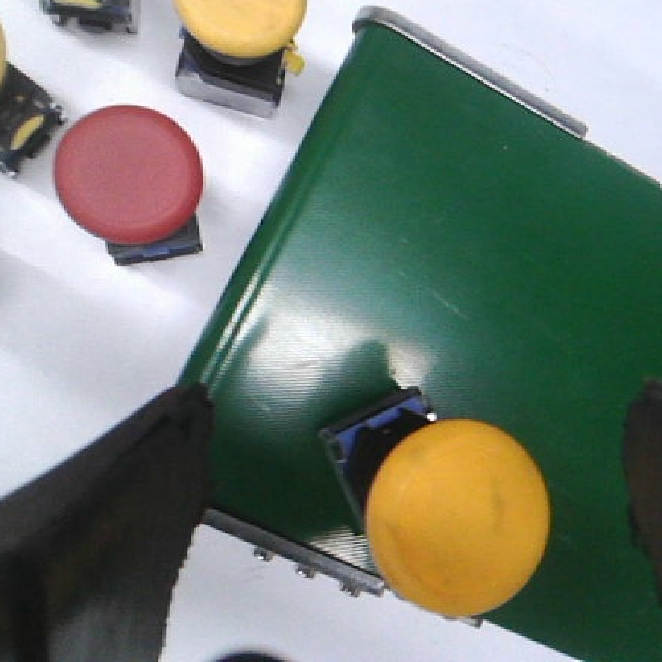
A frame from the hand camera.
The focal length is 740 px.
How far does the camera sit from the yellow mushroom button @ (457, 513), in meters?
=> Approximately 0.158 m
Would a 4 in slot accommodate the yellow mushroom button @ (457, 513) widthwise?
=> Yes
